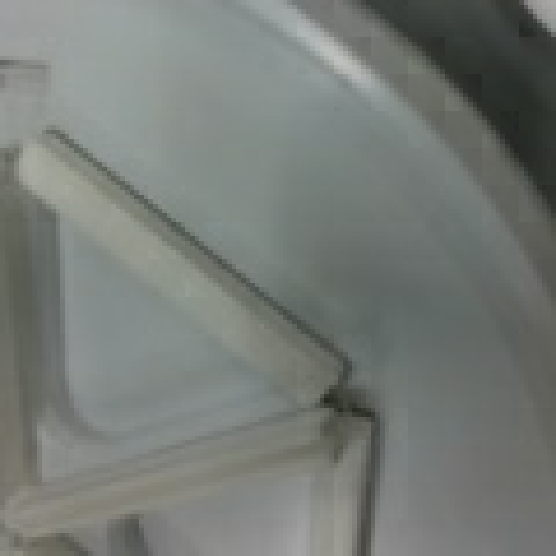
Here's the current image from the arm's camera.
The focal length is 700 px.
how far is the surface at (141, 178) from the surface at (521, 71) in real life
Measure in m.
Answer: 0.08 metres
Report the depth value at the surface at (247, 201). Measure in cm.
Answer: 14 centimetres
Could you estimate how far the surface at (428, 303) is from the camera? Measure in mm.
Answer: 134 millimetres
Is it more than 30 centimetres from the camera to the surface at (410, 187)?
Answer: no
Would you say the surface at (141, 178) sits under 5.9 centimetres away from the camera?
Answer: no
